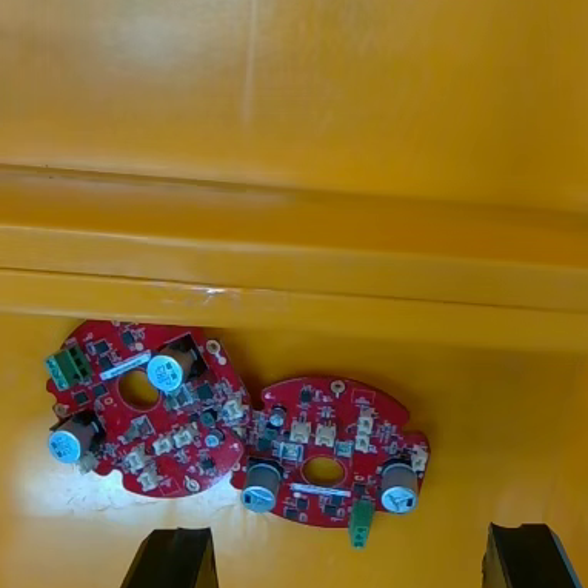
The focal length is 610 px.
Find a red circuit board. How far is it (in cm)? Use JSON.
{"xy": [199, 434], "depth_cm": 26.7}
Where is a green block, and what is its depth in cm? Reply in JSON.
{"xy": [360, 519], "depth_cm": 28.4}
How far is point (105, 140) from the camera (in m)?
0.241
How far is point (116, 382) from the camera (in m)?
0.263
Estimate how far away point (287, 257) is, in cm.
18.9
